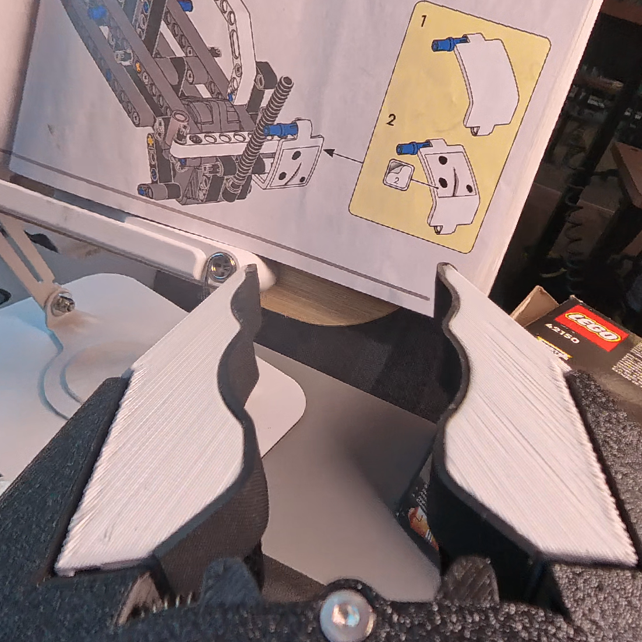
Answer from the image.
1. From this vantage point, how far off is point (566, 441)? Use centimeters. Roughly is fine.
8
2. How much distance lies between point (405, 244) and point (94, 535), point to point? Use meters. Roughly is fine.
0.13
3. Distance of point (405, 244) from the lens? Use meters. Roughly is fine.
0.17
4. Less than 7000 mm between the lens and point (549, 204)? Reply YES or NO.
YES
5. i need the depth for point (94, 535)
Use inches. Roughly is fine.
3
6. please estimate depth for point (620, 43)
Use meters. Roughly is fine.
1.13
